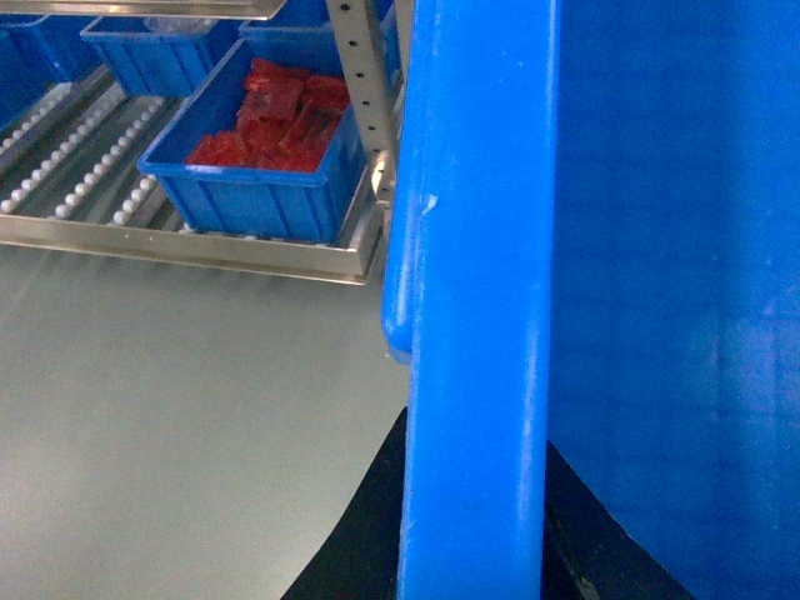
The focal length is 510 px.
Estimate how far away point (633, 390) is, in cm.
20.4
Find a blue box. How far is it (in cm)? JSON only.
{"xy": [259, 203], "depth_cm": 93.7}
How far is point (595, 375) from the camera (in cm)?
21.3
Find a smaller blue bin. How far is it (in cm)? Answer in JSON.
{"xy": [168, 65], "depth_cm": 134.9}
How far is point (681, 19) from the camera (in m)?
0.23
